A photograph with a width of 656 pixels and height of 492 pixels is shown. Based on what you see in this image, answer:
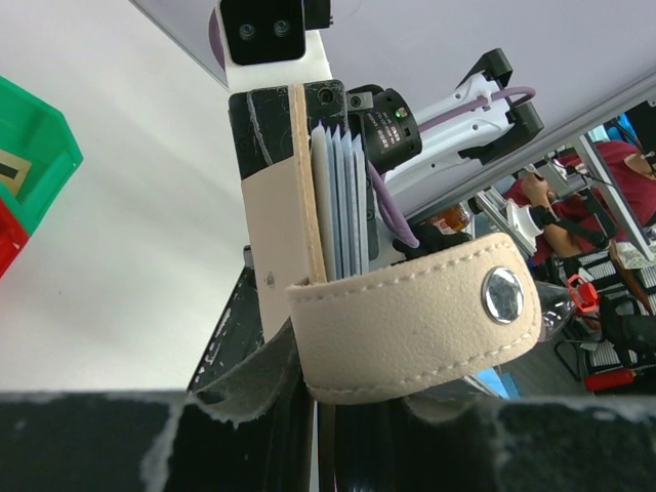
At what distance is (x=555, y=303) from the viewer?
0.72m

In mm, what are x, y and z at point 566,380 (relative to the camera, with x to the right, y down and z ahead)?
(2071, 1171, 3730)

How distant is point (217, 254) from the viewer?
640 millimetres

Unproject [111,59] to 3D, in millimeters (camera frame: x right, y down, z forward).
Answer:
(-313, -269, 652)

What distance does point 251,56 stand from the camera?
0.23 metres

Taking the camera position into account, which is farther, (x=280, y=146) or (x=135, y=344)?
(x=135, y=344)

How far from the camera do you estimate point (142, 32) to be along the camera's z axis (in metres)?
0.72

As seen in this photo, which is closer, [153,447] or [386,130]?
[153,447]

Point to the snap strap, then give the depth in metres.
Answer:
(417,322), 0.072 metres

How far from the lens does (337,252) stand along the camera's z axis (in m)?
0.10

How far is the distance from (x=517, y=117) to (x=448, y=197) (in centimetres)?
52.5

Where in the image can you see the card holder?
(280, 236)

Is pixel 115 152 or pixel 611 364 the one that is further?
pixel 611 364

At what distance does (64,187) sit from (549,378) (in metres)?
3.79

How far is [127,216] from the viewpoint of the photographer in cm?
56.7

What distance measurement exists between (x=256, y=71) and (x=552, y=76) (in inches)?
27.23

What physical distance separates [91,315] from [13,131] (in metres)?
0.21

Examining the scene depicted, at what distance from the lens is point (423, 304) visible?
72 millimetres

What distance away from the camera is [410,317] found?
72mm
